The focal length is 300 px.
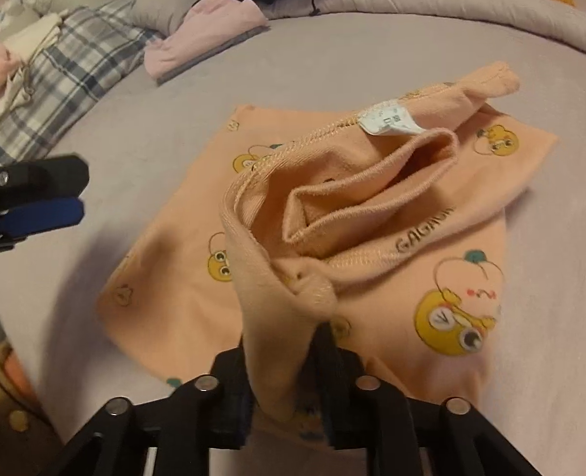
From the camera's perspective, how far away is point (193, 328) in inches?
5.79

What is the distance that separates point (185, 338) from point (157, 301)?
2.9 cm

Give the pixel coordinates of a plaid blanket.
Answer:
(64, 54)

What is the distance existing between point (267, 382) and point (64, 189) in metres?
0.110

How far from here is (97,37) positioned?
566mm

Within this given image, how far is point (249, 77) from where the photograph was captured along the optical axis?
0.365 meters

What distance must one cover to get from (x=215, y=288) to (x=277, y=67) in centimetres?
33.6

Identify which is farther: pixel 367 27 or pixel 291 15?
pixel 291 15

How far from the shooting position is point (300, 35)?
43.7cm

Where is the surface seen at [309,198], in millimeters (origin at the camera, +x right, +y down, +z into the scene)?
(6, -15, 111)

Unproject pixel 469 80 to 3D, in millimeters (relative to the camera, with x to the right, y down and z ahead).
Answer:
(93, -85, 122)

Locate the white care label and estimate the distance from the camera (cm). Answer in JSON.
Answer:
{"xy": [388, 119], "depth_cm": 10.9}

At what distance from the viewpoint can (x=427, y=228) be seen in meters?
0.117

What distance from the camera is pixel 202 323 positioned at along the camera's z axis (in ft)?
0.482

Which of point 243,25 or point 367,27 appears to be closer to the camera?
point 367,27

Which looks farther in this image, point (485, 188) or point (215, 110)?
point (215, 110)

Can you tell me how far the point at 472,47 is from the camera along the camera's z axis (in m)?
0.295

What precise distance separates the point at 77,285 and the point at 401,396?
0.915ft

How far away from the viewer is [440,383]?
9.8cm
